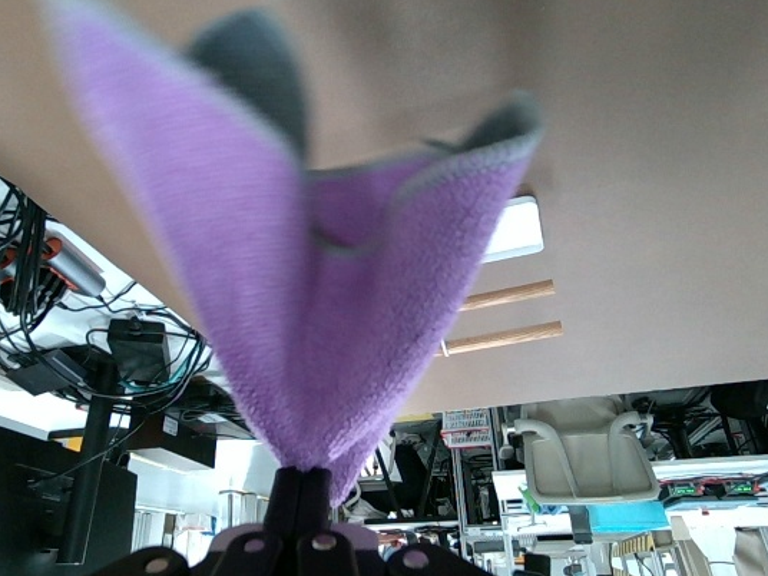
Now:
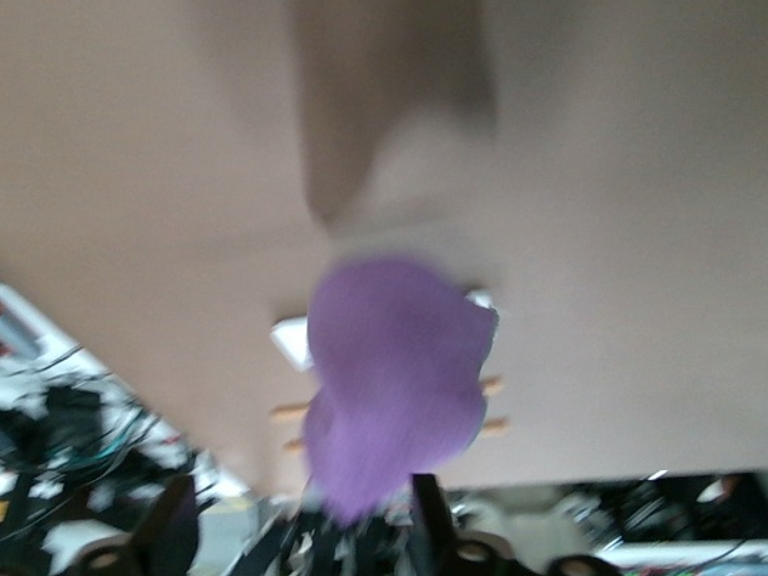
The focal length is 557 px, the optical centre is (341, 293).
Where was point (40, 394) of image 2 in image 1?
[108, 328]
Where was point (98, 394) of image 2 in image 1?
[161, 325]
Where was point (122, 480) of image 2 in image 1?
[190, 407]
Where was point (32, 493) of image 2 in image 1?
[111, 422]
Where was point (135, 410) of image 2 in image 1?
[195, 339]
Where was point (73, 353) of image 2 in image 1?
[133, 285]
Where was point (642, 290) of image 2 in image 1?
[705, 182]
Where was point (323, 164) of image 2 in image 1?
[360, 67]
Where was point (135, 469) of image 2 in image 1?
[201, 396]
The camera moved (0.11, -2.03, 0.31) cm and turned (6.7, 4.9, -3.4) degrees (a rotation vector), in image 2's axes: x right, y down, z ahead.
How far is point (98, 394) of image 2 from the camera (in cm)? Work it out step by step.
In image 1: (161, 325)
Lens distortion: small
Corrected for the turn = (161, 325) rotated by (-6.7, -4.9, 3.4) degrees = (100, 380)
Parallax in y = 380 - 394 = -14 px
Pixels from centre = 380 - 293 = 87 px
Depth = (focal length * move down - pixels from centre * move ahead) / parallax = (557 * (-2.03) - 87 * 0.31) / (-14) = (-1130.71 - 26.97) / (-14) = -1157.68 / (-14) = 82.7 cm
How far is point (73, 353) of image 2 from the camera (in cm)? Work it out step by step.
In image 1: (133, 285)
Lens distortion: small
Corrected for the turn = (133, 285) rotated by (-6.7, -4.9, 3.4) degrees = (75, 337)
Parallax in y = 337 - 353 = -16 px
Pixels from centre = 337 - 293 = 44 px
Depth = (focal length * move down - pixels from centre * move ahead) / parallax = (557 * (-2.03) - 44 * 0.31) / (-16) = (-1130.71 - 13.64) / (-16) = -1144.35 / (-16) = 71.5 cm
